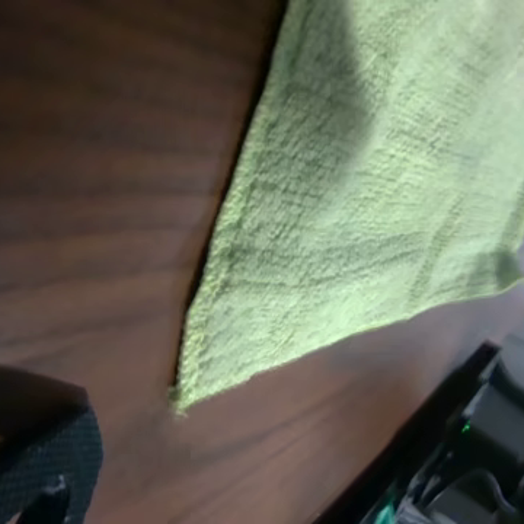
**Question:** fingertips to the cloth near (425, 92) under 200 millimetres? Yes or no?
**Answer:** Yes

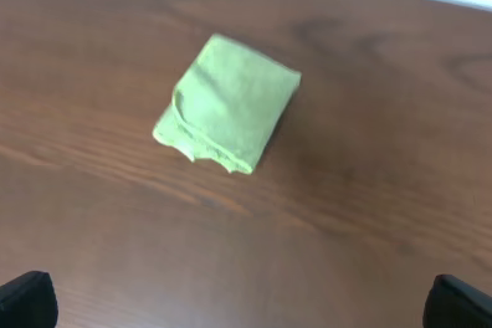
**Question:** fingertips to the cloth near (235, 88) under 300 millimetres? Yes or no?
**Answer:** No

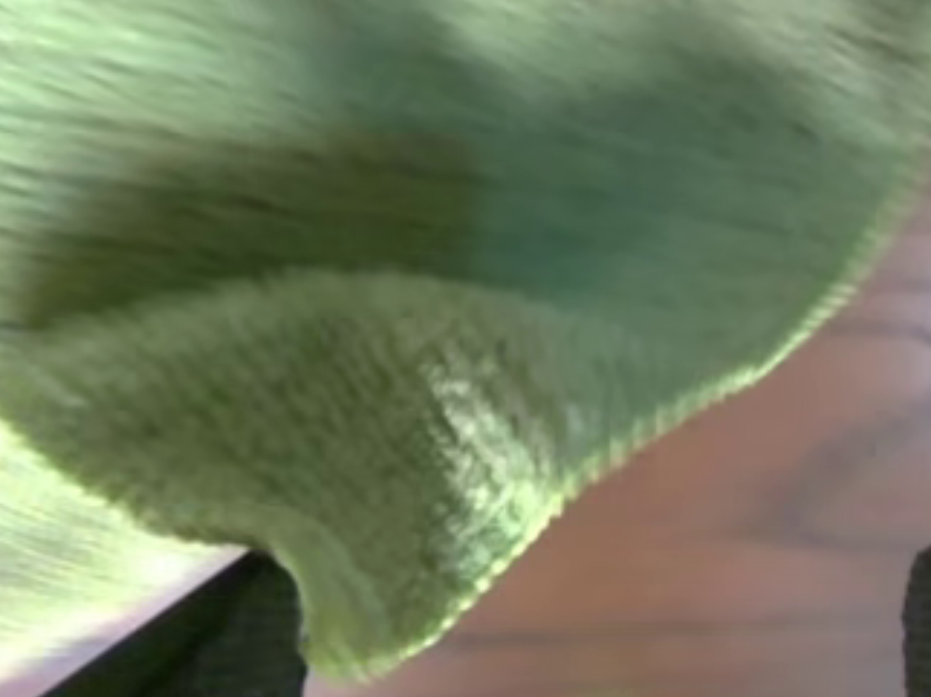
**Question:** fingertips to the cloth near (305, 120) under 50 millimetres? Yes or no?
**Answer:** No

